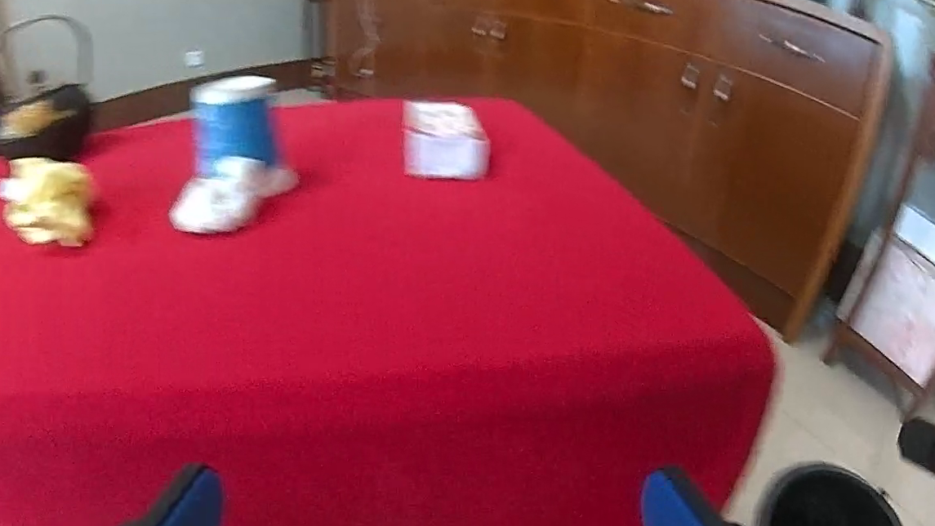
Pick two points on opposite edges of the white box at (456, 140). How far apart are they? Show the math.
Physical size ≈ 6.6 cm
Edges: (403, 140), (488, 140)
Apparent size = 488 - 403 = 85 px
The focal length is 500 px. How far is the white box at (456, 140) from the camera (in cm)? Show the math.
Depth = focal length × physical size / apparent size = 500 × 6.6 / 85 = 38.8 cm
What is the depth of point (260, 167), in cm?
32.3
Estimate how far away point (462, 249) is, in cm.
29.2
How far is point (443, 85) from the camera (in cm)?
166.9
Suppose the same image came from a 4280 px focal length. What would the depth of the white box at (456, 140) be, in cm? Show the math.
Depth = focal length × physical size / apparent size = 4280 × 6.6 / 85 = 332.3 cm
